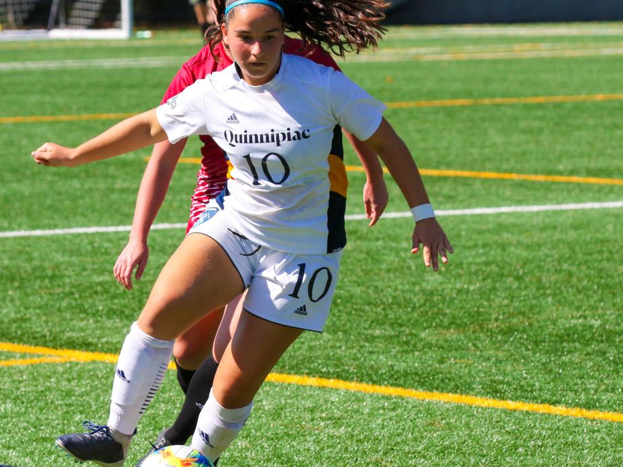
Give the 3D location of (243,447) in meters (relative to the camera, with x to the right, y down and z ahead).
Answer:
(-0.25, 0.79, 10.47)

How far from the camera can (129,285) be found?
30.8 ft

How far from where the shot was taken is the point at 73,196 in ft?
72.8

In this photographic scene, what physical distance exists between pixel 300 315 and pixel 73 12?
63.7m

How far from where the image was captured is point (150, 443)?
10628mm

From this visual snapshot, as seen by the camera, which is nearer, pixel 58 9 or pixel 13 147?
pixel 13 147

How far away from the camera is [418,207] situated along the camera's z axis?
351 inches

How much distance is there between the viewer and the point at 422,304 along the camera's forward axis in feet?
49.4

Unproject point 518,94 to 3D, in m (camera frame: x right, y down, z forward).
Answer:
(2.72, -1.83, 37.36)

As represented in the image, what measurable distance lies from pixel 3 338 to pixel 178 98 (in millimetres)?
4812

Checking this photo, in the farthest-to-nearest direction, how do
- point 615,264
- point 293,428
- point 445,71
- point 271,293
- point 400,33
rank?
point 400,33 > point 445,71 > point 615,264 > point 293,428 > point 271,293

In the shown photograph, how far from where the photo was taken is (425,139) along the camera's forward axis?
94.1 feet

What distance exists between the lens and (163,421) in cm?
1125

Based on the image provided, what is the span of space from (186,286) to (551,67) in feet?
124

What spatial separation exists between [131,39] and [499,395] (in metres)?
55.0

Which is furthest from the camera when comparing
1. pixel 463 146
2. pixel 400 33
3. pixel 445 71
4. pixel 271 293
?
pixel 400 33

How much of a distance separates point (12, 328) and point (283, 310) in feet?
17.8

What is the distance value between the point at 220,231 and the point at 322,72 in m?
0.62

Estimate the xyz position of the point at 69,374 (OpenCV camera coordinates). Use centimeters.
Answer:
(-107, 62, 1250)

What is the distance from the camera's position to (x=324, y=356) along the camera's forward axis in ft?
42.8

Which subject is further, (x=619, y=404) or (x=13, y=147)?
(x=13, y=147)

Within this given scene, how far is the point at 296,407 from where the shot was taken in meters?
11.5

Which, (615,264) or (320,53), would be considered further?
(615,264)
